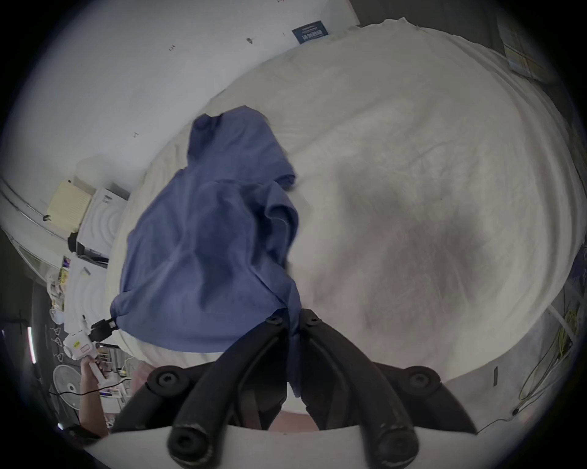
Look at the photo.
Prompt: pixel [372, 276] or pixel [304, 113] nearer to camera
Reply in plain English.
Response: Pixel [372, 276], I think.

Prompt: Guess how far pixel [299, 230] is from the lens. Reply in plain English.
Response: Approximately 14.5 cm.

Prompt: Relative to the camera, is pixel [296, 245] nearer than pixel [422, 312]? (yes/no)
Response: No

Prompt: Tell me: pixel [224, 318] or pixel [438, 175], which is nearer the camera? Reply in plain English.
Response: That would be pixel [438, 175].

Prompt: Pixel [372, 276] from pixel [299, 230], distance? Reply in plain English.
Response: Around 6.9 cm, point to point.

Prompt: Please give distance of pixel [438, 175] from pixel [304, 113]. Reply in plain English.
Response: Approximately 18.3 cm.

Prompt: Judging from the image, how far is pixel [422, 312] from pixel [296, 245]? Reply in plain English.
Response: Approximately 10.9 cm.

